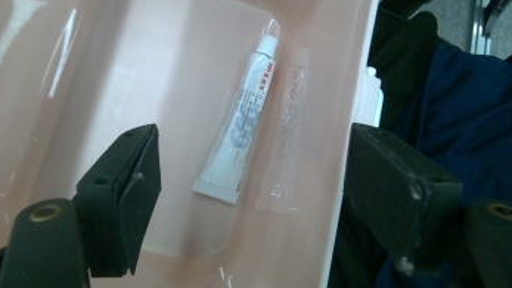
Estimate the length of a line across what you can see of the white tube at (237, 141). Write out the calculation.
Actual size: about 11.6 cm
Endpoints: (213, 197), (274, 59)
Size in pixels = sqrt((274 - 213)^2 + (197 - 59)^2) = 151 px
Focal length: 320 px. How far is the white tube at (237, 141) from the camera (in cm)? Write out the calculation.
Distance = focal length * actual size / size in pixels = 320 * 11.6 / 151 = 24.6 cm
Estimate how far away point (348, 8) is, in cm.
16.5
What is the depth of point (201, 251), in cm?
23.7
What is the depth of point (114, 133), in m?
0.235
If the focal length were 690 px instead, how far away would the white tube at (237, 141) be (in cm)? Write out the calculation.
Distance = focal length * actual size / size in pixels = 690 * 11.6 / 151 = 53.0 cm
